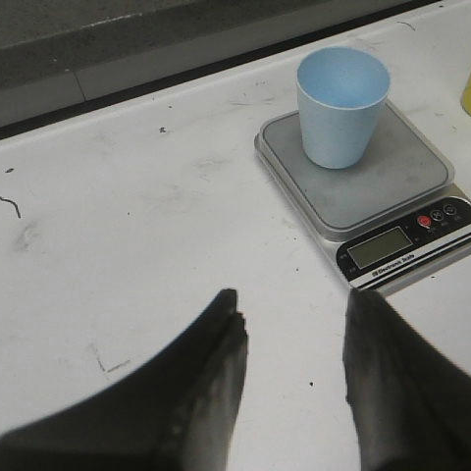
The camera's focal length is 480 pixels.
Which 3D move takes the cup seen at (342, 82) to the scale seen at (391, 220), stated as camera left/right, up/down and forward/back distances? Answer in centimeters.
Right: 4.2 centimetres, down: 12.0 centimetres and forward: 0.1 centimetres
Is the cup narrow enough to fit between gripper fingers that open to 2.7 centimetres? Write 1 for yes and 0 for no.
0
